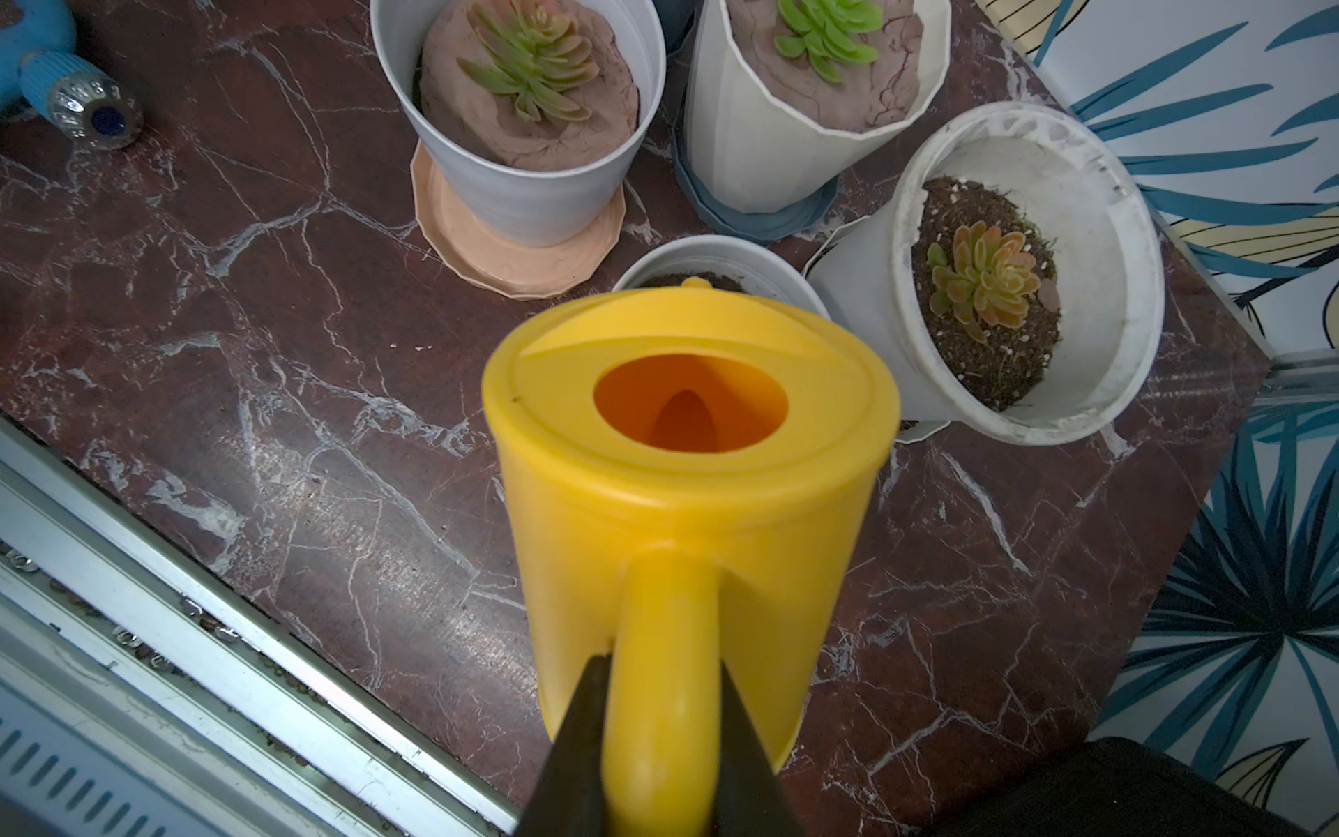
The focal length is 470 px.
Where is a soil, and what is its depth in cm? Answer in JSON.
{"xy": [1001, 367], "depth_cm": 28.5}
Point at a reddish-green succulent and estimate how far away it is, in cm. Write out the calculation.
Position in the image: (983, 289)
Edge pixels: (958, 228), (1001, 326)
Size in pixels = sqrt((1001 - 958)^2 + (326 - 228)^2) = 107 px
True size: about 5.9 cm
Depth = focal length * true size / size in pixels = 470 * 5.9 / 107 = 25.9 cm
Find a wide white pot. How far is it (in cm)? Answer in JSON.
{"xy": [1011, 146], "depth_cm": 26.3}
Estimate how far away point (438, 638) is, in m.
0.303
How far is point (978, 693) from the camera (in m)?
0.385
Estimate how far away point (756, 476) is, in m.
0.079
